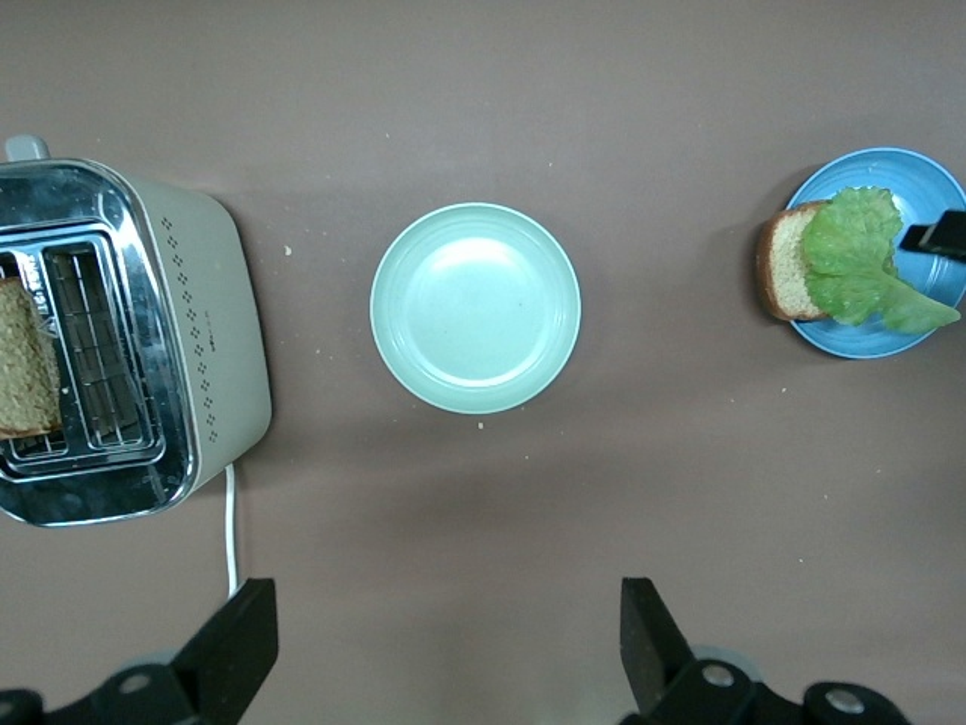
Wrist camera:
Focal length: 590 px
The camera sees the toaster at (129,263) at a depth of 383 millimeters.
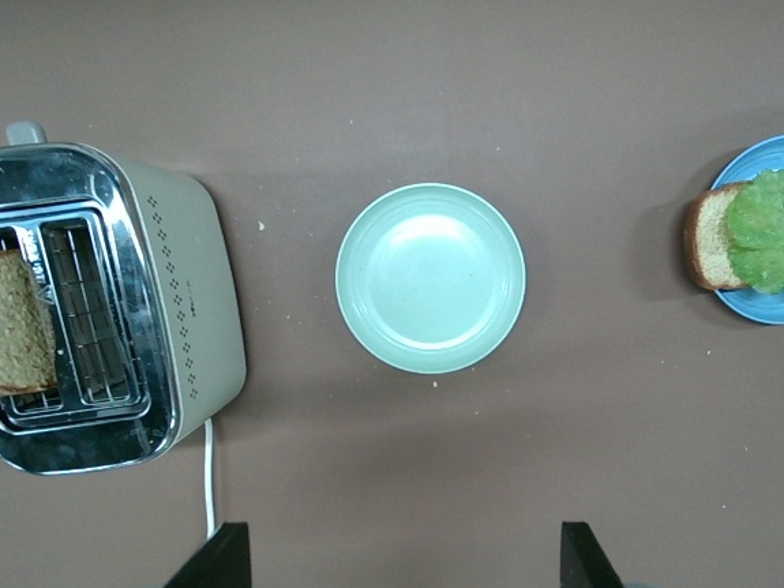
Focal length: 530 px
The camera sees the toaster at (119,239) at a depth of 384 millimeters.
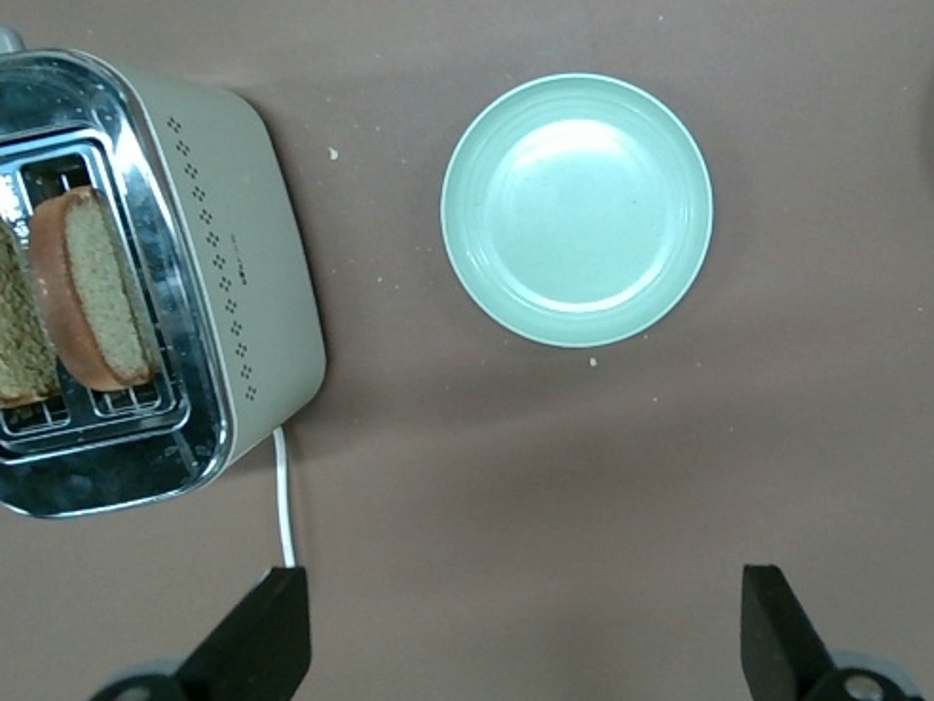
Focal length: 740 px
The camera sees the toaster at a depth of 404 millimeters.
